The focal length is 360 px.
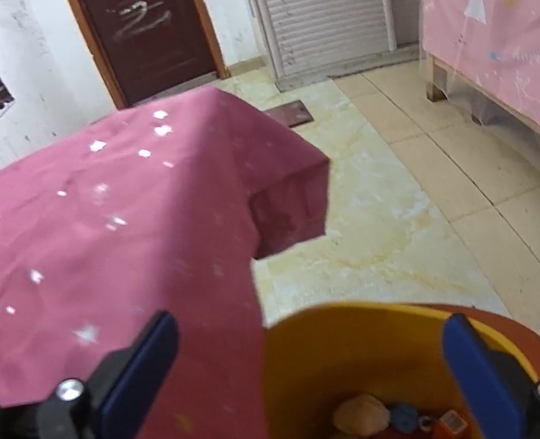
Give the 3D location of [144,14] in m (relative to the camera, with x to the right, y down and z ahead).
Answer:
(-0.937, -1.453, 2.137)

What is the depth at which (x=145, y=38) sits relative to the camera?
88.61 inches

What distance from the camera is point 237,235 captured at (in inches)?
9.64

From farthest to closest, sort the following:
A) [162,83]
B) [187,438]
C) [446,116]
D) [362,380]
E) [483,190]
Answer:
[162,83] > [446,116] > [483,190] > [362,380] > [187,438]

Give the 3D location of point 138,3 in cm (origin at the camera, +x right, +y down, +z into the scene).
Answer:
(-97.5, -152.2, 207.0)

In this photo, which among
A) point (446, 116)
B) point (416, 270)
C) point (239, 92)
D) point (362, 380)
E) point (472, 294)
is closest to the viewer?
point (362, 380)

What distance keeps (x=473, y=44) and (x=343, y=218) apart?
0.838 m

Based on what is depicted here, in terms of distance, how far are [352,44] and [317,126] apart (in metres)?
0.681

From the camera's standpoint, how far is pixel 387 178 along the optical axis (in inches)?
49.84

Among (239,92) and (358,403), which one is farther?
(239,92)

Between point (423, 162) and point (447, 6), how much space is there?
66.9 cm

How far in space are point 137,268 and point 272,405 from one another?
0.191 metres

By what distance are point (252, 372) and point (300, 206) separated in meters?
0.265

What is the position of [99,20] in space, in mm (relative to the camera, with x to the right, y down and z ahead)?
(-1279, -1424, 2071)

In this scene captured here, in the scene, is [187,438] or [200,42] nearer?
[187,438]

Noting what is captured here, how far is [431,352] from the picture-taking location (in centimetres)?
23.7

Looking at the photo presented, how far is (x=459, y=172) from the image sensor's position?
118.0cm

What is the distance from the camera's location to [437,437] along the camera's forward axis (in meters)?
0.270

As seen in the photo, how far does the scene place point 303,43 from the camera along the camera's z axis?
185.8cm

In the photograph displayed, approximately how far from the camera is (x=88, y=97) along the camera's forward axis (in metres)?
2.398

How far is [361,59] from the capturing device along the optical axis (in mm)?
1956

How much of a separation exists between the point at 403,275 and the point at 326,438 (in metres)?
0.718

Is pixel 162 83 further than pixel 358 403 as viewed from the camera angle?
Yes
